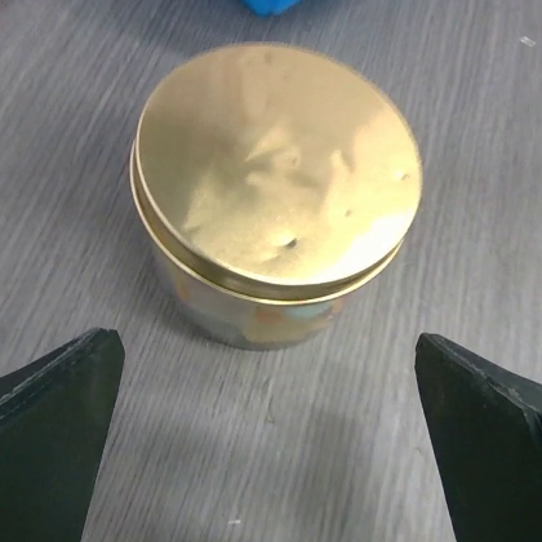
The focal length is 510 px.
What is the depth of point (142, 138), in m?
0.13
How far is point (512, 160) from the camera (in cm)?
24.5
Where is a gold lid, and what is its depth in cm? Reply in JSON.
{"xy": [280, 168], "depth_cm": 13.8}
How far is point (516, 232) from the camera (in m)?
0.23
